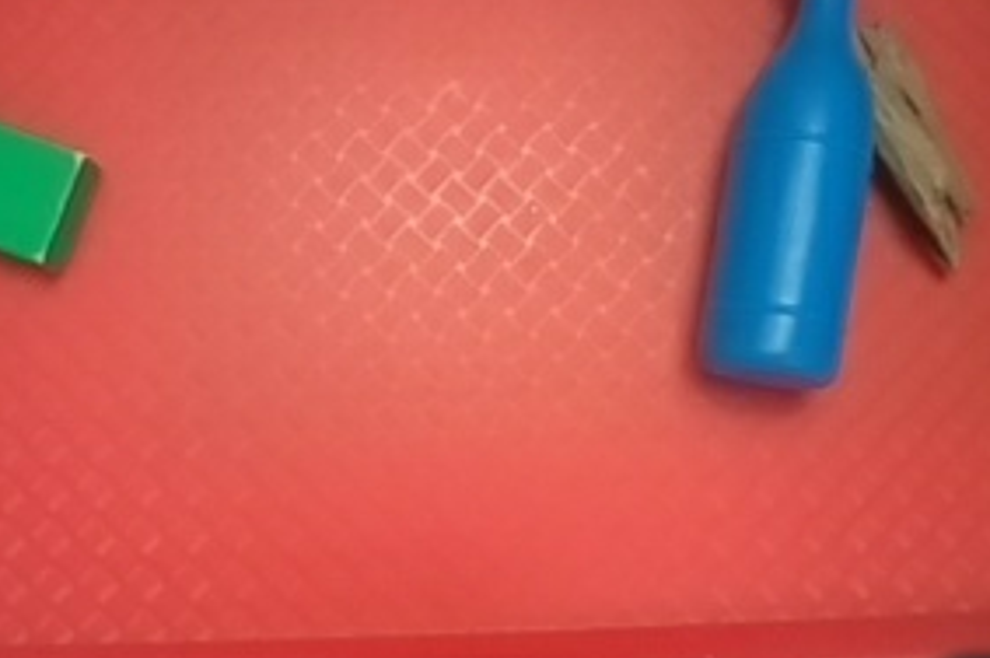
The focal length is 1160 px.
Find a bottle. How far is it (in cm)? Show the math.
Position in the image: (795, 190)
Edges: (734, 148), (868, 169)
Span in pixels = sqrt((868 - 734)**2 + (169 - 148)**2) = 136 px
Actual span ~ 3.2 cm
Distance from the camera = focal length * actual span / span in pixels = 1160 * 3.2 / 136 = 27.3 cm
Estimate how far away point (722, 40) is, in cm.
29.7
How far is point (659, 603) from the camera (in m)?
0.29
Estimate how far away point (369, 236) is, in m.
0.29
